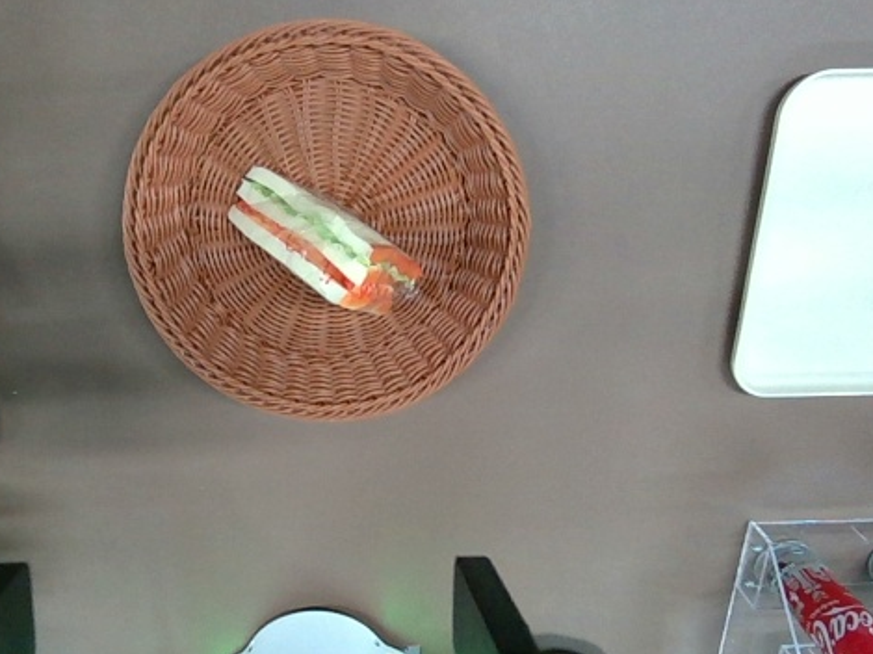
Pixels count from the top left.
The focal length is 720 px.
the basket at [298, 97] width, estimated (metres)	0.292
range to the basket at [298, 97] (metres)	0.530
